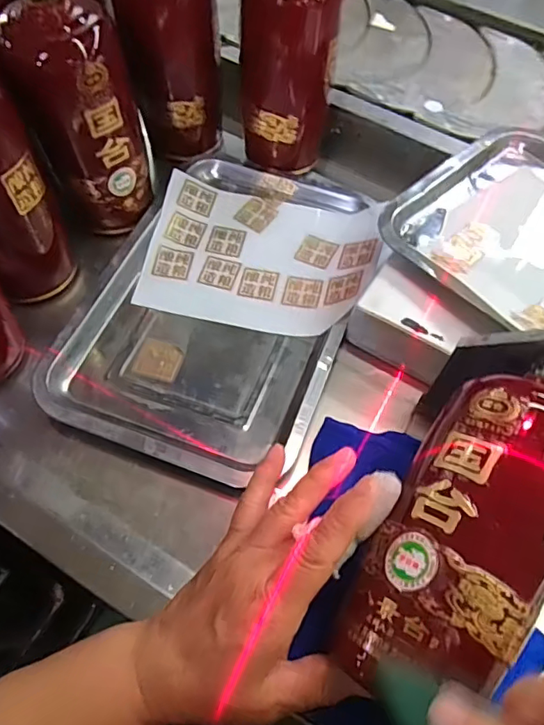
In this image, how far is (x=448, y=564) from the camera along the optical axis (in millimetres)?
218

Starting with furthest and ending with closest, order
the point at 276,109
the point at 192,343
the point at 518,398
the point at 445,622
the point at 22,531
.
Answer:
the point at 276,109 → the point at 192,343 → the point at 22,531 → the point at 518,398 → the point at 445,622

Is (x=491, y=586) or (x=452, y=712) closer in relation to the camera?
(x=452, y=712)

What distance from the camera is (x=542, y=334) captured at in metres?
0.283

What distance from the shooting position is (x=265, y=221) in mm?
493

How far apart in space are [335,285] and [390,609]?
281 mm

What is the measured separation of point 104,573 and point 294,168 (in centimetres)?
40.4

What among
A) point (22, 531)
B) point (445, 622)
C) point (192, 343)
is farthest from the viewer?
point (192, 343)

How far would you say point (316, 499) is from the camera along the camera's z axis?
0.273m

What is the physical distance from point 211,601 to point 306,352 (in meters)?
0.215

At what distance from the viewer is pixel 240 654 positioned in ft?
0.755

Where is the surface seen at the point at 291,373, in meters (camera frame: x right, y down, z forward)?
(0.015, 0.010, 0.406)

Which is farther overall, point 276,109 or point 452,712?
point 276,109

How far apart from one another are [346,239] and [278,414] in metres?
0.189

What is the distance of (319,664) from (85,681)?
0.380 ft

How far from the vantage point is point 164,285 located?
1.487 ft

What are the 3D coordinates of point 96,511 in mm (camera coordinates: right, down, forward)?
(-120, 103, 349)

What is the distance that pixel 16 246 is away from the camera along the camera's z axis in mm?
405

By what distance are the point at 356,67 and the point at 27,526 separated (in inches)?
21.35

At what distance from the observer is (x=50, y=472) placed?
0.364 meters

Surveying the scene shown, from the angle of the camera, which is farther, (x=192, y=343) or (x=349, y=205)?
(x=349, y=205)

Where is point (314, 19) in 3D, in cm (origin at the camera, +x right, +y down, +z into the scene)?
(3.4, -27.1, 42.7)

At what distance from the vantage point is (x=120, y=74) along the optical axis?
1.309 ft
